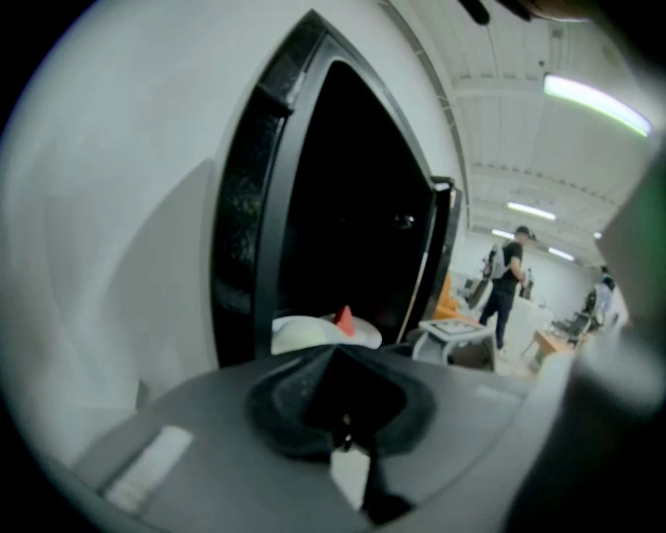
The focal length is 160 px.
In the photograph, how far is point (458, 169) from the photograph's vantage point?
6.339 ft

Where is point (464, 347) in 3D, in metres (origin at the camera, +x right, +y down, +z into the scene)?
(0.130, 0.081, 0.120)

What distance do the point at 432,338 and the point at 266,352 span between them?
0.519 feet

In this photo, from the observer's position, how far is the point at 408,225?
0.31m

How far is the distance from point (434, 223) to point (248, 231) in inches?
14.59

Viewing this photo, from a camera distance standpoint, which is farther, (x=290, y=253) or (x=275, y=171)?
(x=290, y=253)

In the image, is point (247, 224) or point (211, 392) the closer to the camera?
point (211, 392)

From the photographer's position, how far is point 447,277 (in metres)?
1.37

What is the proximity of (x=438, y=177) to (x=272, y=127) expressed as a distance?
35.2 centimetres

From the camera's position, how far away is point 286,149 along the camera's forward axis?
2.65 inches

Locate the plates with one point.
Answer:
[309, 334]

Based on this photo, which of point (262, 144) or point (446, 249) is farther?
point (446, 249)

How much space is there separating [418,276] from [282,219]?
0.34 m

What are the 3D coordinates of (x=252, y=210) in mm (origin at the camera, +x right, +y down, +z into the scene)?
(-40, -28, 69)

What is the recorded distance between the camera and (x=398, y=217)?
304 mm

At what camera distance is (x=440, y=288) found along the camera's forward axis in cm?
31.8

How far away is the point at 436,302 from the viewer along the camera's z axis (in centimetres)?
32.4

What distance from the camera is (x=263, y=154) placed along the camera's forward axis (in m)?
0.06
